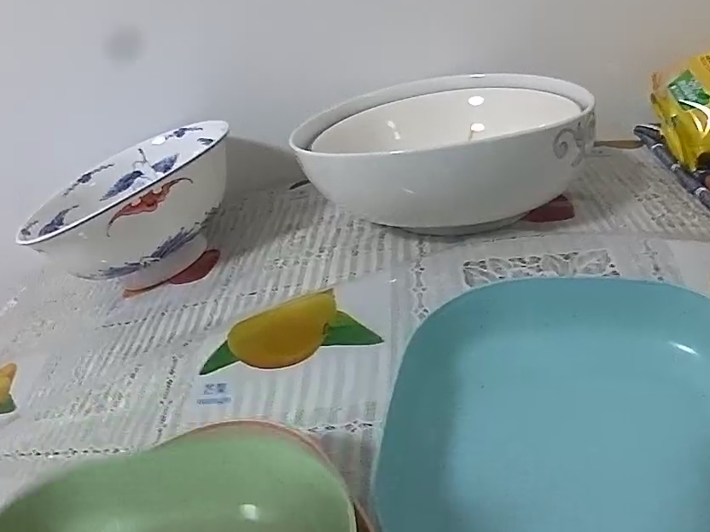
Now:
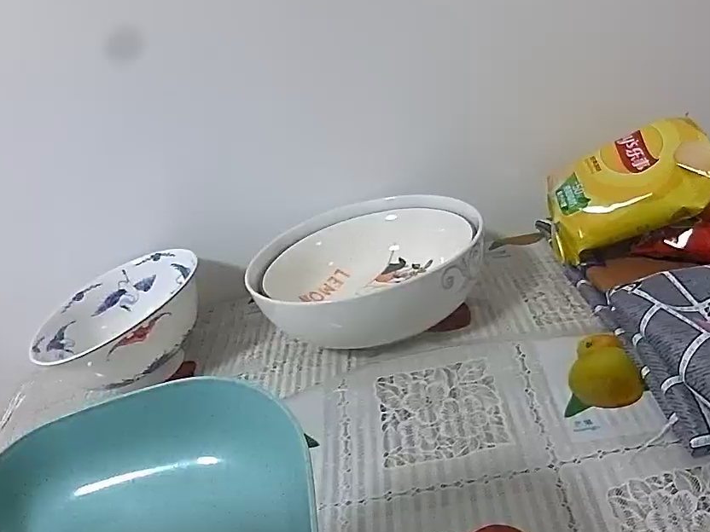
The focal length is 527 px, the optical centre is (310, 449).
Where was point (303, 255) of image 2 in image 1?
[363, 128]
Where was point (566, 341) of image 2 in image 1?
[700, 245]
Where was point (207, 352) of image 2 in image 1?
[237, 239]
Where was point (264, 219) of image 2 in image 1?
[313, 92]
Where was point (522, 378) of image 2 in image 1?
[655, 279]
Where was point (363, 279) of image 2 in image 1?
hidden
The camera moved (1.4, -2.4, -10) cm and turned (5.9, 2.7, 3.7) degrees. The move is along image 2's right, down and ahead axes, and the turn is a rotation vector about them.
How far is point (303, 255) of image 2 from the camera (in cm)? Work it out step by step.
In image 1: (363, 128)
Lens distortion: too large to triangulate
Depth by eye: about 45.6 cm
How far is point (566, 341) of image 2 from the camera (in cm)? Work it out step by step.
In image 1: (700, 245)
Lens distortion: too large to triangulate
Depth by eye: about 32.5 cm
